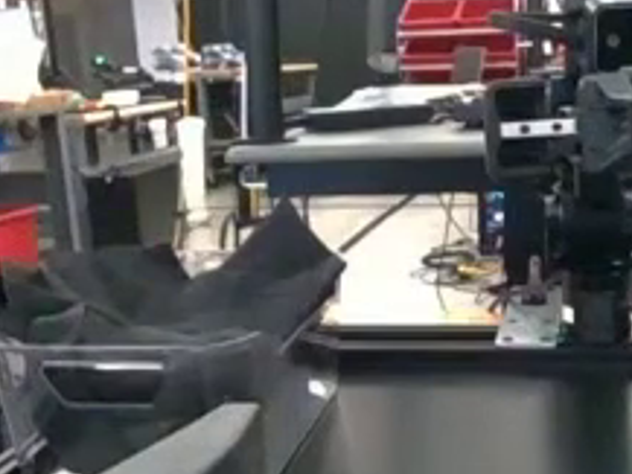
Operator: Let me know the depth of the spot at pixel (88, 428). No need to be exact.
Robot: about 55 cm
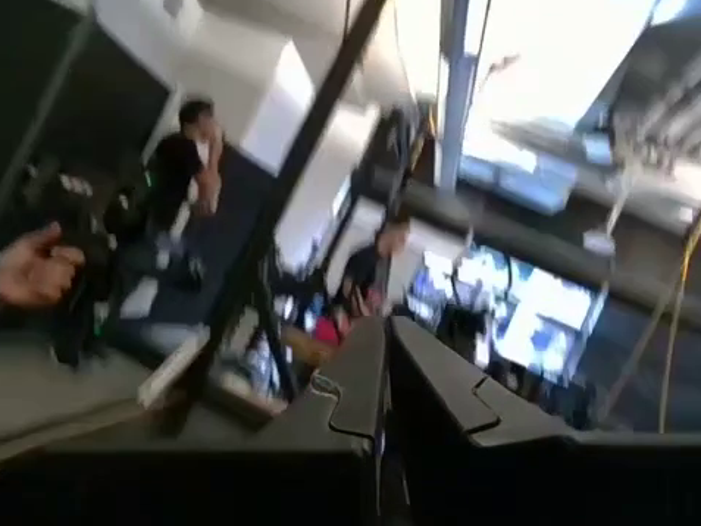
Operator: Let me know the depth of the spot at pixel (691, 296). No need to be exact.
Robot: about 374 cm
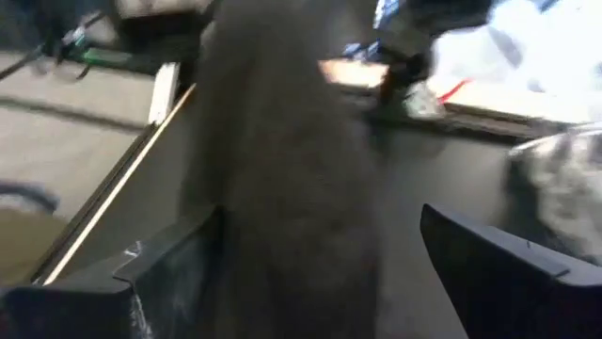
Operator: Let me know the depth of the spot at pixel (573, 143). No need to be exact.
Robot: about 39 cm
